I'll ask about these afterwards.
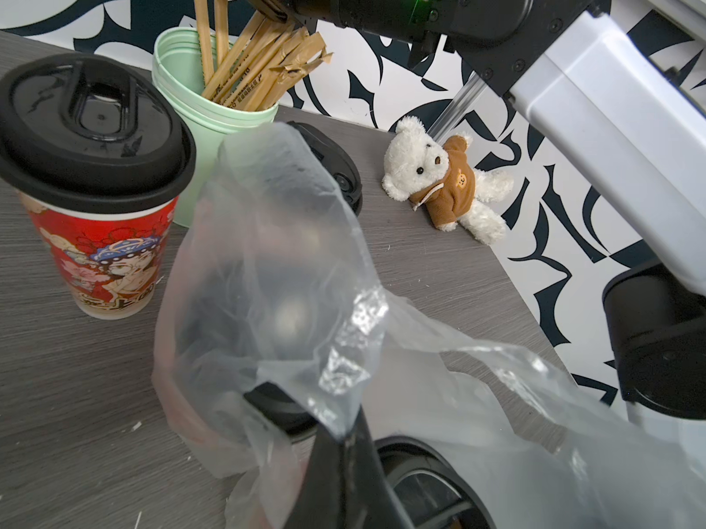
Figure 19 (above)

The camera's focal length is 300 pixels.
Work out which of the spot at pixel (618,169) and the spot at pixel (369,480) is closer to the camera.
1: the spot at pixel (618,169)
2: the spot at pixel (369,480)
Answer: 2
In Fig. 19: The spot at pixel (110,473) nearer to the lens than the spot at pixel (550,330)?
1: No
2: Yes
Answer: 2
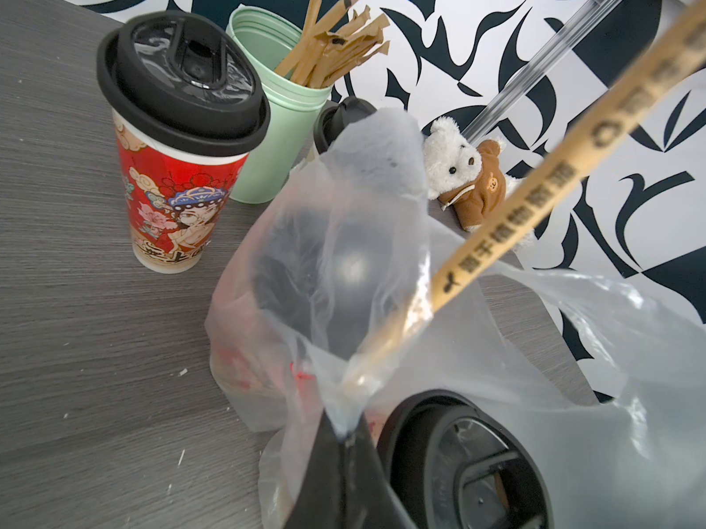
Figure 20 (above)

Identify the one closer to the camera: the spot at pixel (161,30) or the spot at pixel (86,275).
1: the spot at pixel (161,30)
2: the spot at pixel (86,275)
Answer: 1
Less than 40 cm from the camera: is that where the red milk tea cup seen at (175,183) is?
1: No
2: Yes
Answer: 2
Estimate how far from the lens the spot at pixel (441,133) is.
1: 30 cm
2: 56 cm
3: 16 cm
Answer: 2
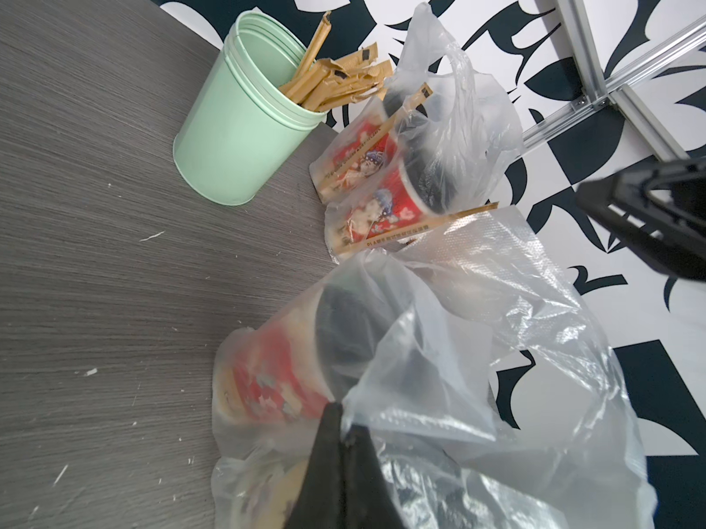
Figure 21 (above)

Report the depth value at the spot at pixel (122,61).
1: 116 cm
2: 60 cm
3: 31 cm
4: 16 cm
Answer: 3
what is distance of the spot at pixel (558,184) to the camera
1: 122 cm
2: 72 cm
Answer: 2
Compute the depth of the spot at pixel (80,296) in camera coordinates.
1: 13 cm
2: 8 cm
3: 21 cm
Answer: 3
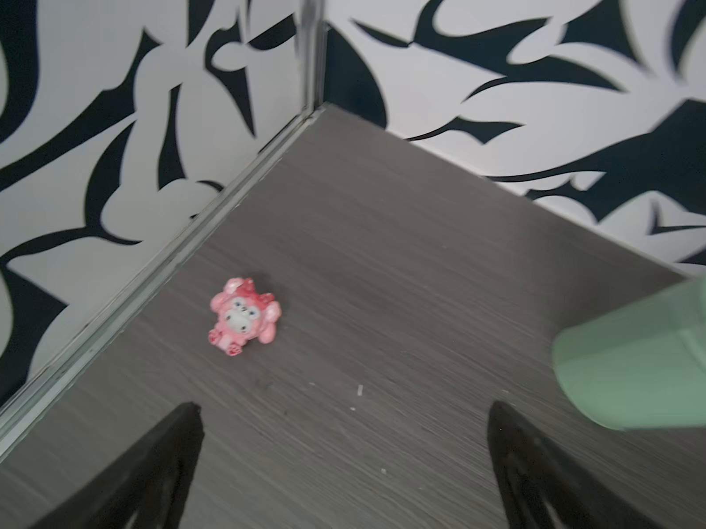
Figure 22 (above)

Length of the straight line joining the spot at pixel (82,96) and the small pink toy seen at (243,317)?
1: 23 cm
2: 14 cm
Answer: 1
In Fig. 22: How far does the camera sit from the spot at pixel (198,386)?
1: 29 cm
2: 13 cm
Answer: 1
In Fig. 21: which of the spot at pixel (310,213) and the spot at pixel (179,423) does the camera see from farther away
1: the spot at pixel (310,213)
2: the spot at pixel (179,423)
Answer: 1
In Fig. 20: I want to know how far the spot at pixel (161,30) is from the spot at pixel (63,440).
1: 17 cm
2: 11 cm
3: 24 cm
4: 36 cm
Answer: 3
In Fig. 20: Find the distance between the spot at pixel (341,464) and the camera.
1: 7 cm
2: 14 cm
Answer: 1
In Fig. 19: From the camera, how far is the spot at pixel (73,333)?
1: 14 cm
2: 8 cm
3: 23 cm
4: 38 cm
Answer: 3
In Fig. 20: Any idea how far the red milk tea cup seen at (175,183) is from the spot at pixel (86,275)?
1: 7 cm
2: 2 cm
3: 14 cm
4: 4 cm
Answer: 3
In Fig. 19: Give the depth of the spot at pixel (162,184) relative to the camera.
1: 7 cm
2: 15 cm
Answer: 2
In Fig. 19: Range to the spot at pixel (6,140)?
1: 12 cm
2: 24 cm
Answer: 1
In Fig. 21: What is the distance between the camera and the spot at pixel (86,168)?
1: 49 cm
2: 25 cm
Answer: 2
